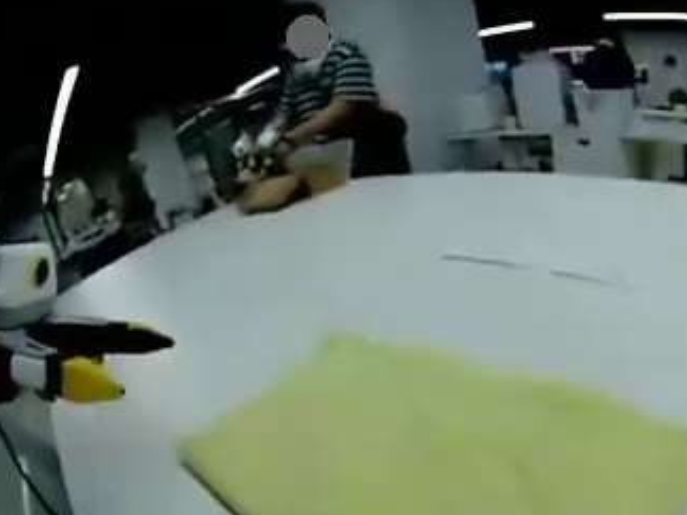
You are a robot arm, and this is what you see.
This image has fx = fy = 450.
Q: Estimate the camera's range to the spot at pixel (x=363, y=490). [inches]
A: approx. 10.2 inches
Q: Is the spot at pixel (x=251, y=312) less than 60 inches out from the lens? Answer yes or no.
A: yes
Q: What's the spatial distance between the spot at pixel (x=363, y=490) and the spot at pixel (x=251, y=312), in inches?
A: approx. 15.6 inches
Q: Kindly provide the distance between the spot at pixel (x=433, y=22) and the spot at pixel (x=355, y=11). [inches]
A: approx. 22.0 inches
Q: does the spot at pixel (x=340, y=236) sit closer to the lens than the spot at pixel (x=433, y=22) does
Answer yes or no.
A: yes
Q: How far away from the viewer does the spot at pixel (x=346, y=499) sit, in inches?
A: approx. 10.1 inches
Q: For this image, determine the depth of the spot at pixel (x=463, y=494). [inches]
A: approx. 9.1 inches
